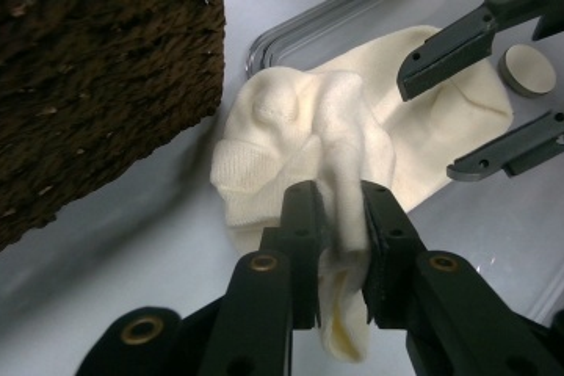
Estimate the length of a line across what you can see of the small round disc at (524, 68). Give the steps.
Real size ~ 3.5 cm
Endpoints: (506, 50), (547, 91)
Size in the image = sqrt((547 - 506)**2 + (91 - 50)**2) = 58 px
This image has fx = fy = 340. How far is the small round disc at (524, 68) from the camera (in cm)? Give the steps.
Depth = focal length * real size / size in the image = 340 * 3.5 / 58 = 20.5 cm
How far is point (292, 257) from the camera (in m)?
0.07
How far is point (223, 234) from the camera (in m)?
0.14
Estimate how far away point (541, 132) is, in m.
0.12
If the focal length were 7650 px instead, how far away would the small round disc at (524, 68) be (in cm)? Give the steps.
Depth = focal length * real size / size in the image = 7650 * 3.5 / 58 = 461.6 cm
